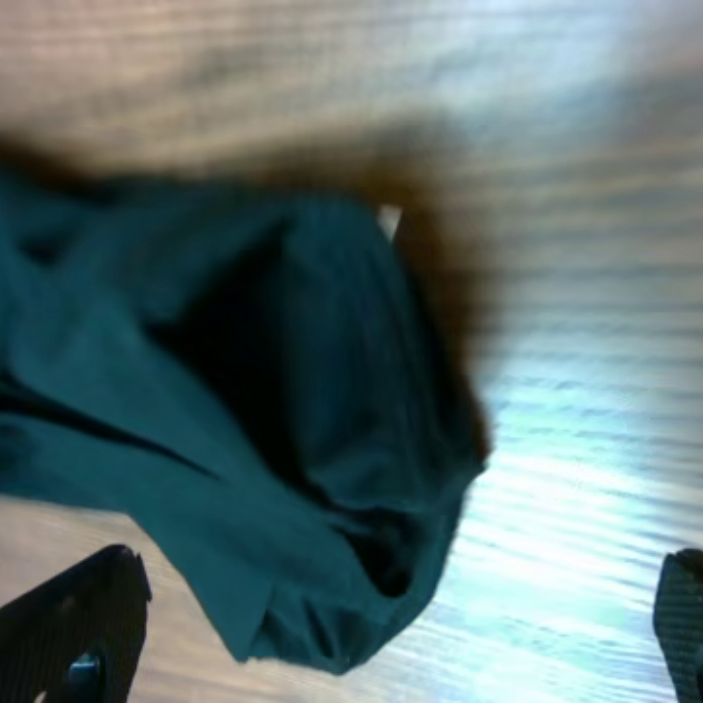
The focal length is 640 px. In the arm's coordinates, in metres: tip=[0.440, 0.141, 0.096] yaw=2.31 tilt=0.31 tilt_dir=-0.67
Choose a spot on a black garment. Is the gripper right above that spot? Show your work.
Black garment: at (139, 348)
Going straight down, the gripper lands at: (512, 314)
Offset right in the image ≈ -0.098 m
Offset up in the image ≈ -0.007 m
Image right, in the arm's axes = (cos(yaw), sin(yaw)) = (cos(2.31), sin(2.31)) = (-0.674, 0.739)
Image up, in the arm's axes = (-sin(yaw), cos(yaw)) = (-0.739, -0.674)
Move = offset right × image right + offset up × image up = -0.098 × (-0.674, 0.739) + (-0.007) × (-0.739, -0.674) = (0.071, -0.068) m
Target = tip + move = (0.440, 0.141) + (0.071, -0.068) = (0.511, 0.073) m
Length of the move = √(0.071² + (-0.068)²) = 0.098 m
Lined up (within 0.02 m)? 0.098 ≥ 0.02, so no
